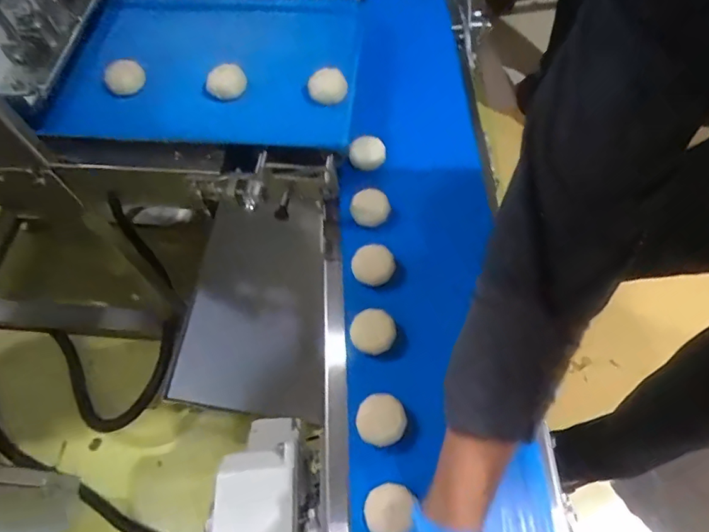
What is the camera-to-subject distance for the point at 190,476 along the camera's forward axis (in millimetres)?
1172

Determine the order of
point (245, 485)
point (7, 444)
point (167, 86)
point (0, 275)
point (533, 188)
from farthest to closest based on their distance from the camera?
point (0, 275), point (7, 444), point (167, 86), point (245, 485), point (533, 188)

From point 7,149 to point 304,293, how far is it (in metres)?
0.67

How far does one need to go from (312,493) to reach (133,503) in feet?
2.45

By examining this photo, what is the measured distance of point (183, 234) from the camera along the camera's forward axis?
54.68 inches

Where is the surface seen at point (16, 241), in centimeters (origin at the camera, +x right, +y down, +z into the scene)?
(-95.0, -6.9, 141.8)

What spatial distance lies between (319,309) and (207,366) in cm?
28.8

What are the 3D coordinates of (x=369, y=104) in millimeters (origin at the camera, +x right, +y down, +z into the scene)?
(24, -252, 765)

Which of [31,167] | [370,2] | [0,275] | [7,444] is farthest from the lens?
[0,275]

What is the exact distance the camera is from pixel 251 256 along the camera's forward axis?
1.11m

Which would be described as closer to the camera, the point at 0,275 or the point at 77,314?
the point at 77,314

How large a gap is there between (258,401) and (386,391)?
0.70 metres

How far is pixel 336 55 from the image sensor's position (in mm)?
864

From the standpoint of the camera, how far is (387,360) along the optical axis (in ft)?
1.84

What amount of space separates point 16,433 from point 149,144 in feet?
3.30

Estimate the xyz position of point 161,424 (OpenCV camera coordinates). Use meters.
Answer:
(-0.458, 0.378, 1.184)

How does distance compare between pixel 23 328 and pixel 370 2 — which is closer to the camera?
pixel 370 2

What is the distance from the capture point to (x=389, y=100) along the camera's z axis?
0.80m

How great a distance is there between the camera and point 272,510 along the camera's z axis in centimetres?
58.4

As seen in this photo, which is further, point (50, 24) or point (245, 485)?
point (50, 24)

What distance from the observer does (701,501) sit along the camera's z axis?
3.449 feet

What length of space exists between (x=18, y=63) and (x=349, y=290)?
20.21 inches

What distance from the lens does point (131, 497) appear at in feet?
3.85
